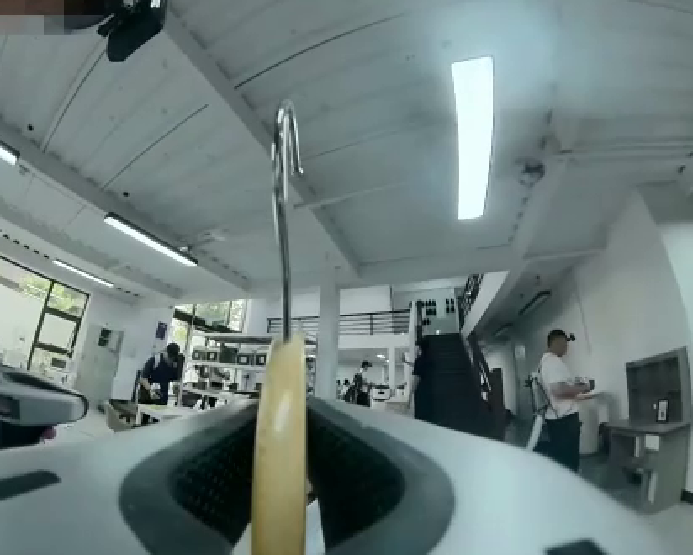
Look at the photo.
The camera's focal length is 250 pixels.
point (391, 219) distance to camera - 2.56 m
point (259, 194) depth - 2.15 m
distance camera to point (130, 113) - 1.20 m
